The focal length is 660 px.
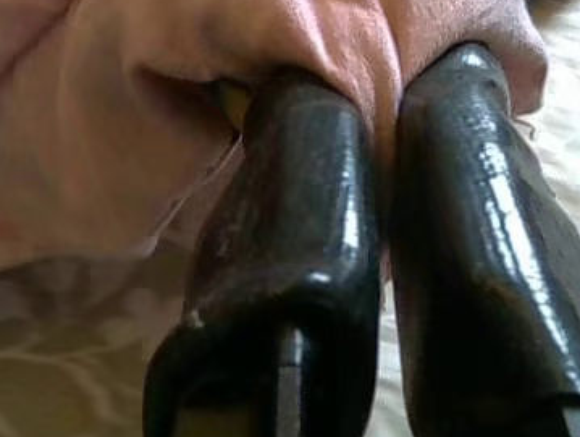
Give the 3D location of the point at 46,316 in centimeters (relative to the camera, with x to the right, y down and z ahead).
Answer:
(-13.2, 5.2, 36.6)

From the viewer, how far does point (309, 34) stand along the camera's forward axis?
7.4cm

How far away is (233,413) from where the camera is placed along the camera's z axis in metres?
0.07

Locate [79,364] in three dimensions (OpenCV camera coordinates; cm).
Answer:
(-11.0, 7.6, 35.6)

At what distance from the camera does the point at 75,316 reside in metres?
0.37

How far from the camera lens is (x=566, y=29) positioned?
535mm

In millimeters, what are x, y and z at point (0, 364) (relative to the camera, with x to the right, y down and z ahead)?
(-151, 75, 358)

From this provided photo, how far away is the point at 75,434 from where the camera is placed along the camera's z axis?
1.138 feet

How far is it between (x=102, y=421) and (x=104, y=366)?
27 millimetres

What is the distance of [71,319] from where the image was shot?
14.37 inches

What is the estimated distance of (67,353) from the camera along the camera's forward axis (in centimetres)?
35.9

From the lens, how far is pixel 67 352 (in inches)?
14.15

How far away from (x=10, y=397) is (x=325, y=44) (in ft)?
1.10

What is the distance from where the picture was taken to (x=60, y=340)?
0.36 m
